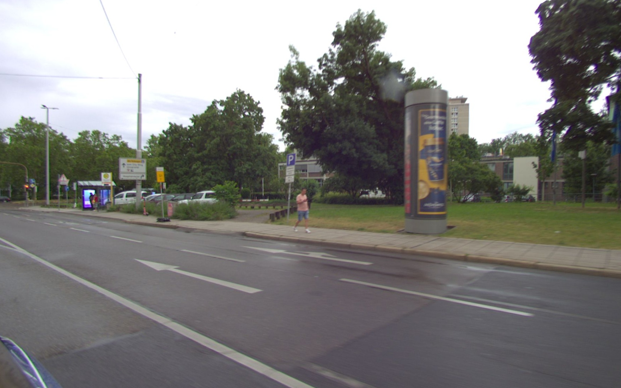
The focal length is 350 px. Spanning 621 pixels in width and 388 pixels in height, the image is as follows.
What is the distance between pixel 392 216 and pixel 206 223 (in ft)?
30.4

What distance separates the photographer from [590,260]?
7.23 meters

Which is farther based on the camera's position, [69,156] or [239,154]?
[69,156]

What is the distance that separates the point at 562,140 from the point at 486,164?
17.5m

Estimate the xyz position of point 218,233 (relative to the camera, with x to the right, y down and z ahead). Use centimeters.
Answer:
(-385, 160, 1478)

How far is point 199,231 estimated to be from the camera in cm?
1573

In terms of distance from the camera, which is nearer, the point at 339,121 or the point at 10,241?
the point at 10,241

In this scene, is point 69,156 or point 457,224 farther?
point 69,156

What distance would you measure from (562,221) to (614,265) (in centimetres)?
561

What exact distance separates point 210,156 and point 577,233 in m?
53.1

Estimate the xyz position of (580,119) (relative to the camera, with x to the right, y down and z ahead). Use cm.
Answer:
(1409, -377, 1828)

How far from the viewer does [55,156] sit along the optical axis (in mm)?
64893

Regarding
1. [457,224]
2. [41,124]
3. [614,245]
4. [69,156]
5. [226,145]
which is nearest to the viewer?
[614,245]

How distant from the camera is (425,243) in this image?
32.5 feet

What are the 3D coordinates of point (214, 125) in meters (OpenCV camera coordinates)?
(-15.41, -10.75, 56.61)

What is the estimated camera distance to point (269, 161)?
58.1 m

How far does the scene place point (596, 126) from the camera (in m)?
18.2

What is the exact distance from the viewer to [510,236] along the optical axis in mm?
10154

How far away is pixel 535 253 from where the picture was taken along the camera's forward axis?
26.4ft

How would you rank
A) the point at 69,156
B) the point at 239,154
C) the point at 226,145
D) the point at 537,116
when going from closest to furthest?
the point at 537,116
the point at 239,154
the point at 226,145
the point at 69,156

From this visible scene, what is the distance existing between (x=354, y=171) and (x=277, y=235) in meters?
13.4

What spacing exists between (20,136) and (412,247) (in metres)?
80.2

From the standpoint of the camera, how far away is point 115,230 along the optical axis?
17103mm
